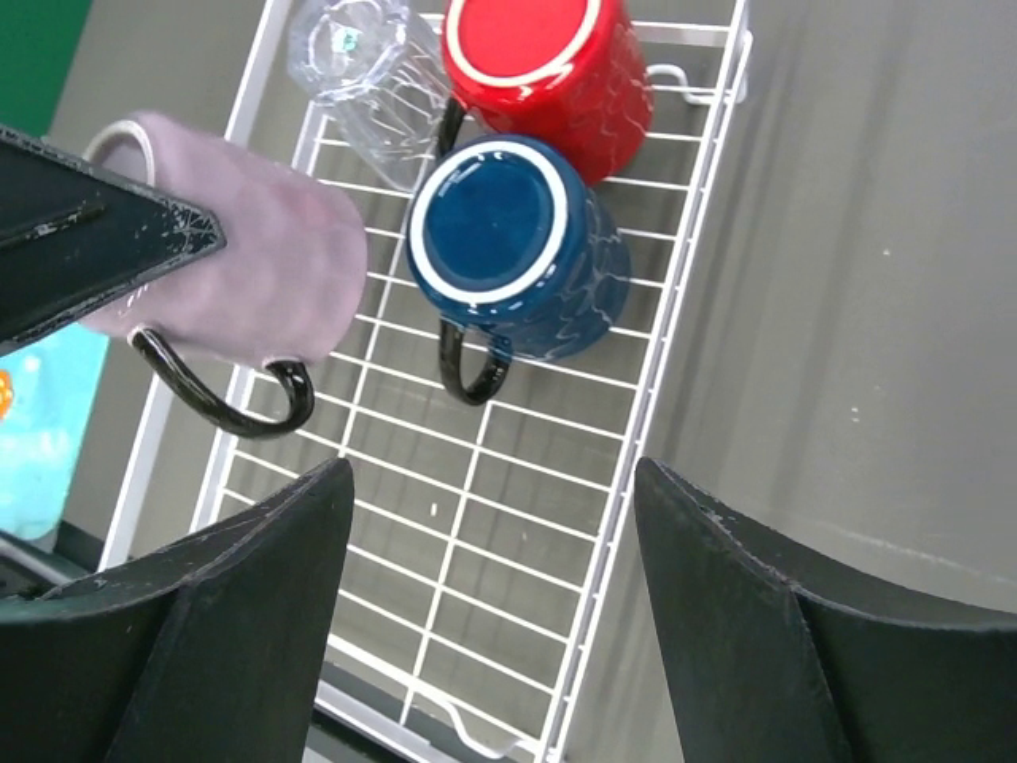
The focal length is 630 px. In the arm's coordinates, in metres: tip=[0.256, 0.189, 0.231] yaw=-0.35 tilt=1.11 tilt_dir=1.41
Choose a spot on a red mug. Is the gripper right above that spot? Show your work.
Red mug: at (549, 70)
Where the gripper would land: (614, 492)
Gap right in the picture ≈ -0.007 m
Gap up in the picture ≈ 0.170 m
Picture right, in the arm's axes = (cos(yaw), sin(yaw)) = (cos(-0.35), sin(-0.35)) = (0.939, -0.343)
Picture up, in the arm's axes = (-sin(yaw), cos(yaw)) = (0.343, 0.939)
Move = gap right × picture right + gap up × picture up = -0.007 × (0.939, -0.343) + 0.170 × (0.343, 0.939) = (0.052, 0.162) m
New position = tip + move = (0.256, 0.189) + (0.052, 0.162) = (0.308, 0.351) m
Distance to move = √(0.052² + 0.162²) = 0.170 m
Lined up (within 0.02 m)? 0.170 ≥ 0.02, so no
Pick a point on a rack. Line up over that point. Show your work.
Rack: at (493, 507)
Where the gripper would land: (614, 492)
Gap right in the picture ≈ -0.087 m
Gap up in the picture ≈ -0.006 m
Picture right, in the arm's axes = (cos(yaw), sin(yaw)) = (cos(-0.35), sin(-0.35)) = (0.939, -0.343)
Picture up, in the arm's axes = (-sin(yaw), cos(yaw)) = (0.343, 0.939)
Move = gap right × picture right + gap up × picture up = -0.087 × (0.939, -0.343) + (-0.006) × (0.343, 0.939) = (-0.084, 0.024) m
New position = tip + move = (0.256, 0.189) + (-0.084, 0.024) = (0.172, 0.213) m
Distance to move = √((-0.084)² + 0.024²) = 0.087 m
Lined up already (within 0.02 m)? 0.087 ≥ 0.02, so no
